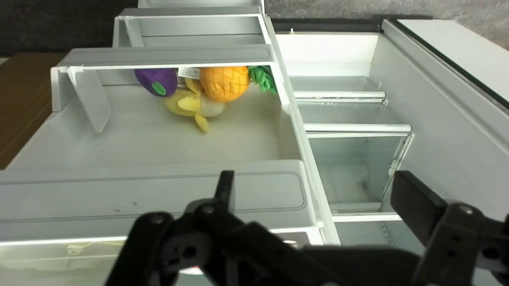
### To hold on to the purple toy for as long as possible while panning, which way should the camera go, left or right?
left

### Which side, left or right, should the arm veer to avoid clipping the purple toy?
right

